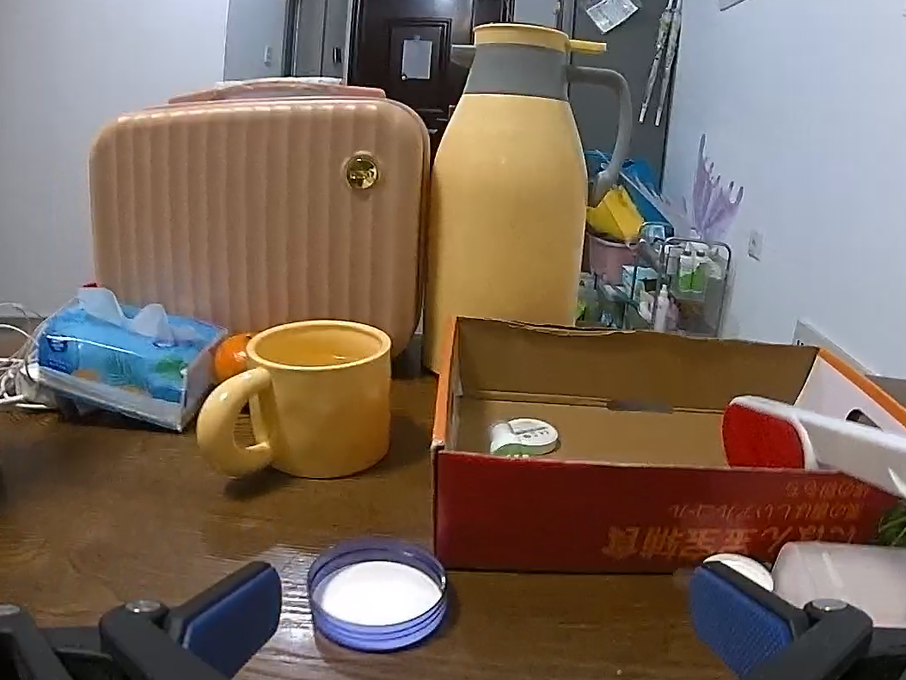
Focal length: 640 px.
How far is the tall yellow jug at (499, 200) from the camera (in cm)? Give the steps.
Physical size ≈ 13.3 cm
Opposite edges: (431, 188), (585, 216)
Size in the image = √((585 − 431)² + (216 − 188)²) = 157 px
Distance = focal length × physical size ÷ size in the image = 640 × 13.3 ÷ 157 = 54.2 cm
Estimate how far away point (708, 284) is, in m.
2.035
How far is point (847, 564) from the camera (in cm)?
26.9
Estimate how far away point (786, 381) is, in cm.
52.7
